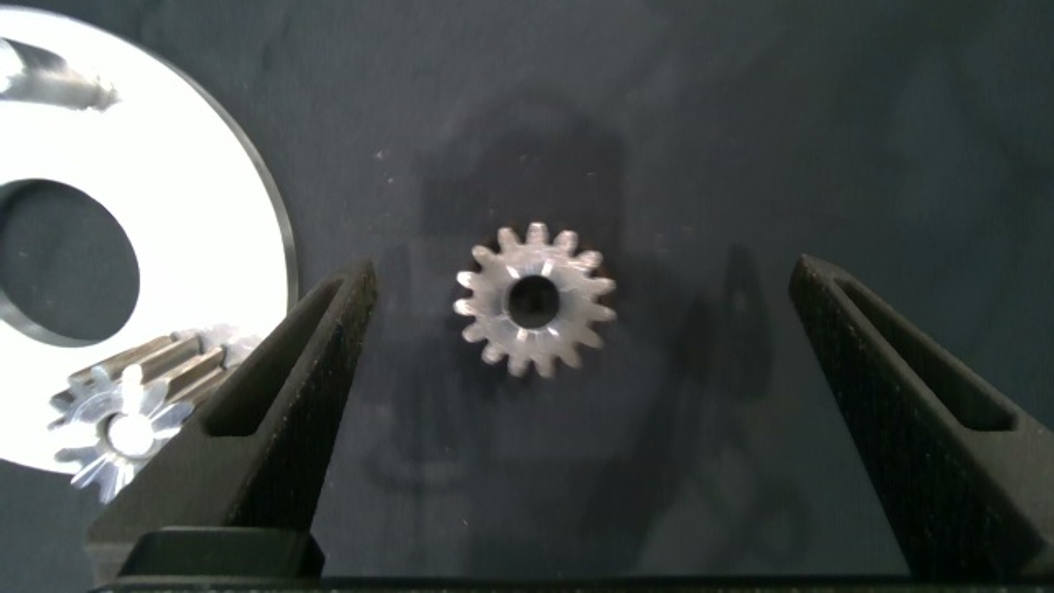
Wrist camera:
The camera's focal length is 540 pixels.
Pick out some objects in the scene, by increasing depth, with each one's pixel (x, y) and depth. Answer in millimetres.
small metal gear: [119, 410], 141 mm
small metal gear: [534, 300], 149 mm

